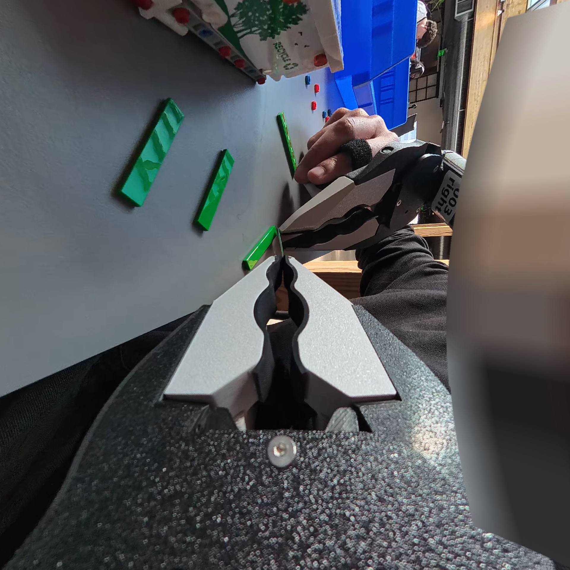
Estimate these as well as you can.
Q1. Figure out the depth difference between the blue bin @ <385, 61> and the closer spot at <220, 255>
Measure in mm. Just the number.
A1. 178

Q2. Estimate the distance from the camera to the spot at <11, 541>. Measure in mm. Just the number.
A2. 129

Q3. From where the camera sits, does the spot at <103, 82> lie nearer than the spot at <375, 223>?
A3. yes

Q4. Which object lies further away from the lens, the spot at <368, 154> or the spot at <146, 390>?
A4. spot at <368, 154>

Q5. Could you tell me how far apart the spot at <220, 255> and the blue bin @ <385, 61> really are in mm? Just the number.
A5. 366

Q6. distance from camera to the spot at <72, 383> in mm? Just the number.
A6. 188

Q7. The spot at <368, 154> and the spot at <72, 383>: distance in mm? Just the number.
A7. 293

